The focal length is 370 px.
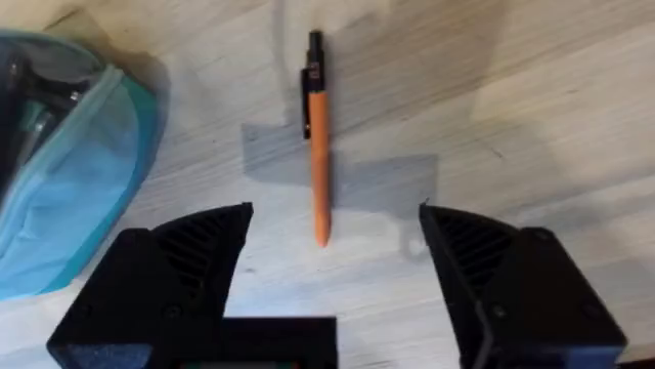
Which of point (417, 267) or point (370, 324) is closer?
point (417, 267)

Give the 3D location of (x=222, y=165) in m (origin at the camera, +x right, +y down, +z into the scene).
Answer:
(-0.077, -0.009, 0.262)

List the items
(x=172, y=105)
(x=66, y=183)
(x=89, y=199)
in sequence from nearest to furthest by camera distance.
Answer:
1. (x=66, y=183)
2. (x=89, y=199)
3. (x=172, y=105)

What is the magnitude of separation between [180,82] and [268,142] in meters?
0.07

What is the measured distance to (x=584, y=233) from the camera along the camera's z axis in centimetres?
24.5

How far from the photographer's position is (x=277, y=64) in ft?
0.74

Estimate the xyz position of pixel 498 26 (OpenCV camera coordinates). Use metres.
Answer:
(0.089, -0.082, 0.200)

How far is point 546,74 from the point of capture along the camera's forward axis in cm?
20.7

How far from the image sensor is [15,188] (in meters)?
0.17

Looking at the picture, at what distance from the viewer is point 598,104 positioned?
0.690ft

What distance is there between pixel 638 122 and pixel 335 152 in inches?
6.89

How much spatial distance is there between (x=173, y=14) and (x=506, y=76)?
7.74 inches

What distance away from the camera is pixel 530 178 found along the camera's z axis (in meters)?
0.23

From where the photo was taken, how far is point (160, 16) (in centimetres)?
22.4

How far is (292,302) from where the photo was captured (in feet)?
1.01

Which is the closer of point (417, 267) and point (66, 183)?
point (66, 183)

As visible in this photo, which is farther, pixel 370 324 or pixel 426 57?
pixel 370 324

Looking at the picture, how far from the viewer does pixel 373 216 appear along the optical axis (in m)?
0.26

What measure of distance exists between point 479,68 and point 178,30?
0.18 meters

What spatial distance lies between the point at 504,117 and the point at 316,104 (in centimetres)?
11.1

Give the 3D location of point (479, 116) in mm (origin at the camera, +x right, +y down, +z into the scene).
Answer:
(87, -37, 222)

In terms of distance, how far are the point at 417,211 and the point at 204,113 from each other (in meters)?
0.16

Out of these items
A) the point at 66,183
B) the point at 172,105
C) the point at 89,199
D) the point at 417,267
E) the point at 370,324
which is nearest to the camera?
the point at 66,183
